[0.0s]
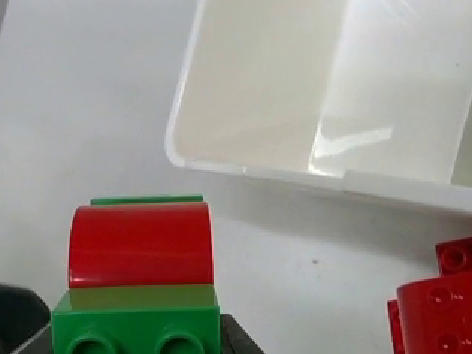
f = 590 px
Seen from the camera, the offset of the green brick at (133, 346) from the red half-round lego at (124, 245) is 0 centimetres right, 2 centimetres down and 2 centimetres back.
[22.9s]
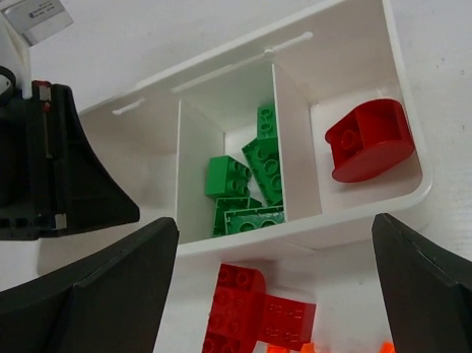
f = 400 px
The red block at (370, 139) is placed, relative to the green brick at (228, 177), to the right in this shot.
